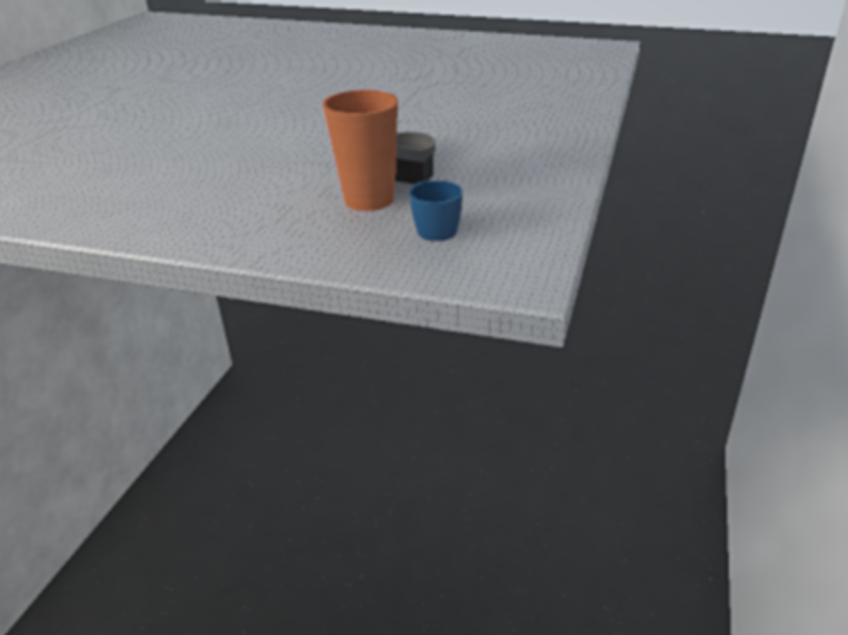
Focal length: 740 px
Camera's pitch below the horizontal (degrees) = 35°
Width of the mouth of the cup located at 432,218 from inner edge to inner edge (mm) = 44 millimetres
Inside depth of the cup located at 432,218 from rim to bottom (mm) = 32 millimetres
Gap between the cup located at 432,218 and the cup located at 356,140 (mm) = 43 millimetres
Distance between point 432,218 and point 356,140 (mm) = 102 millimetres
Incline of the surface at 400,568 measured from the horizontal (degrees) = 0°
